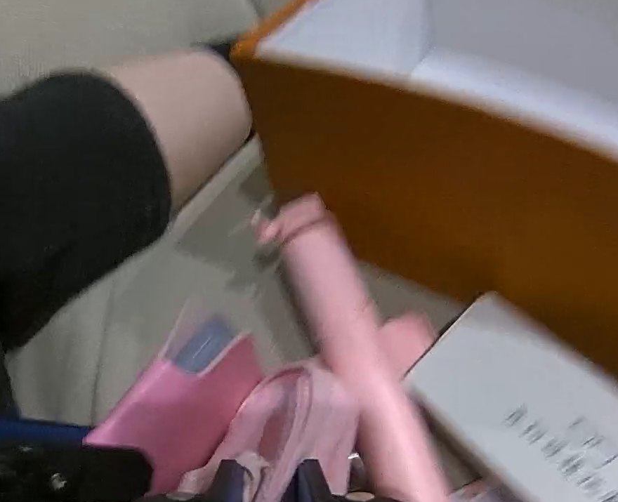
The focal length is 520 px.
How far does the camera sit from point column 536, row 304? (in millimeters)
206 millimeters

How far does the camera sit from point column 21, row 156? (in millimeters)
235 millimeters

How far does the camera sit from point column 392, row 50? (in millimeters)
335 millimeters

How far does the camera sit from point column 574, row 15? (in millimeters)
292 millimeters

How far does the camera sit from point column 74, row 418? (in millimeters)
244 millimeters

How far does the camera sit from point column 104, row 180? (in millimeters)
265 millimeters

